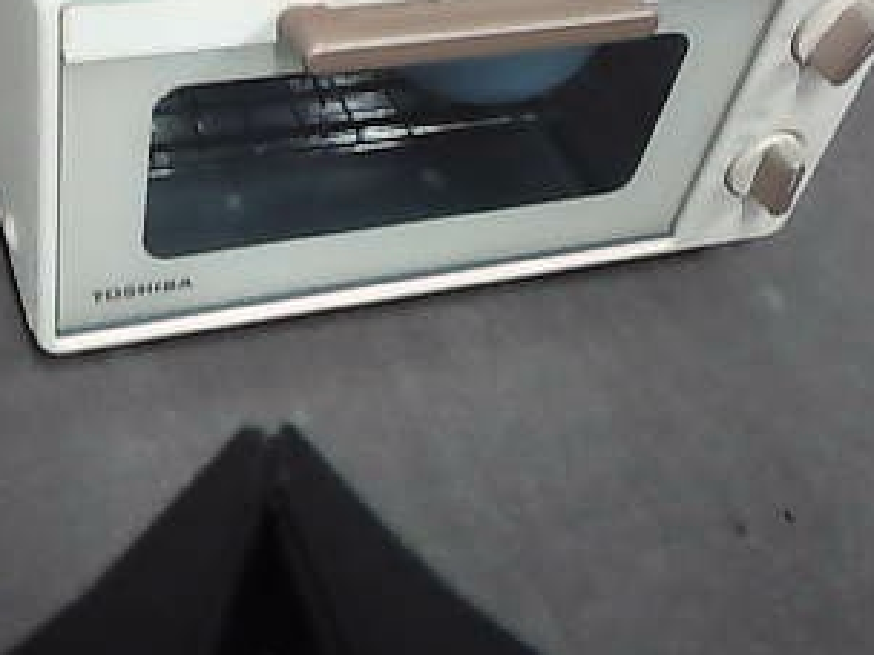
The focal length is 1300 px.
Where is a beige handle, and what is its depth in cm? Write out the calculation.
Location: (467, 27)
Endpoints: (280, 44), (649, 6)
Size in the image = sqrt((649 - 280)^2 + (44 - 6)^2) = 371 px
Actual size: about 13.3 cm
Distance = focal length * actual size / size in the image = 1300 * 13.3 / 371 = 46.6 cm
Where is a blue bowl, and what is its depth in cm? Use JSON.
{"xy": [504, 76], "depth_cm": 52.7}
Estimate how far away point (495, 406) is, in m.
0.566
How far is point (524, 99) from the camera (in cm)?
54.7
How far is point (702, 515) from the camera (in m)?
0.538
